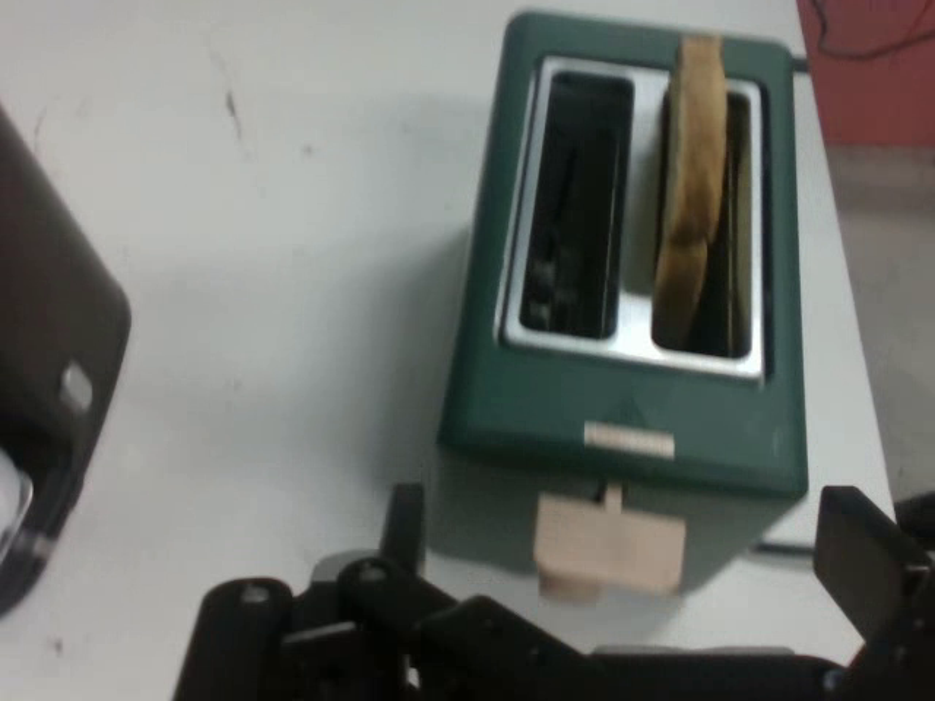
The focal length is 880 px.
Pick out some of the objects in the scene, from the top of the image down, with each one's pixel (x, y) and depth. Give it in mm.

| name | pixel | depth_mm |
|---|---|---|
| bread slice | [697, 114] | 299 |
| green toaster | [558, 364] | 311 |

